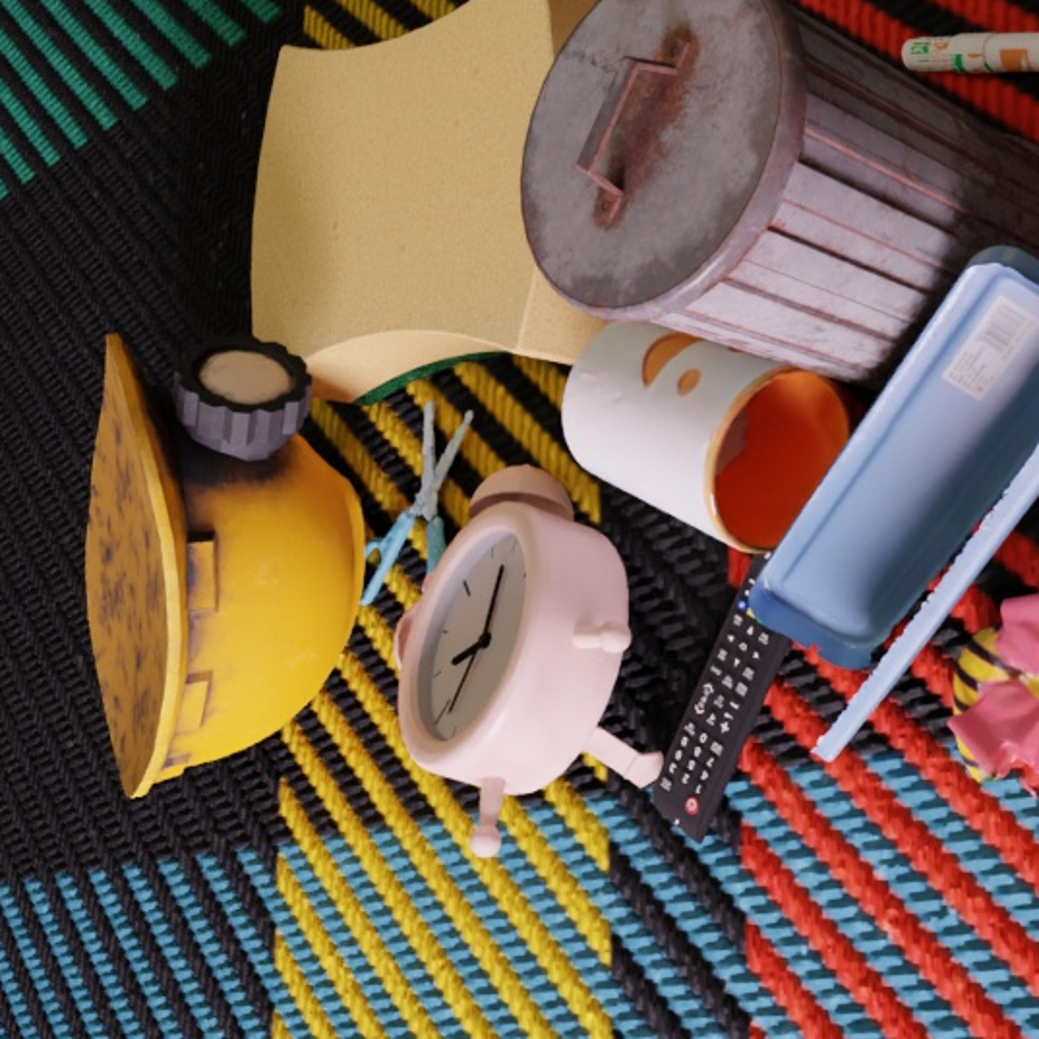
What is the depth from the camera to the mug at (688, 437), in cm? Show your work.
Opposite edges: (577, 357), (818, 483)
Physical size parallel to the image plane ≈ 11.9 cm
Apparent size = √((818 − 577)² + (483 − 357)²) = 272 px
Focal length ≈ 1780 px
Depth = focal length × physical size / apparent size = 1780 × 11.9 / 272 = 77.9 cm
